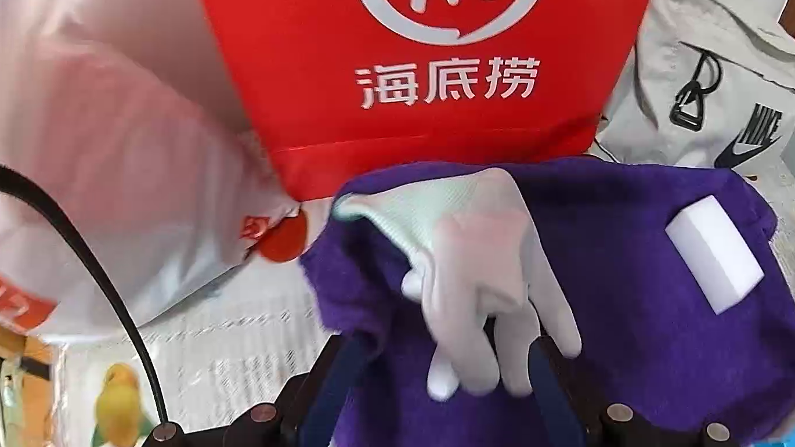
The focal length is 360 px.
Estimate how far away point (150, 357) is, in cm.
17.5
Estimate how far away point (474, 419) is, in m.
0.171
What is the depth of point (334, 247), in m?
0.180
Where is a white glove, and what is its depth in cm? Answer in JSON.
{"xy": [468, 237], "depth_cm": 17.1}
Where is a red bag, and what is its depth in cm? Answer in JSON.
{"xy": [400, 4], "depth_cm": 12.8}
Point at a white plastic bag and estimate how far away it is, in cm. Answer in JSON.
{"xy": [164, 195], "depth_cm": 14.1}
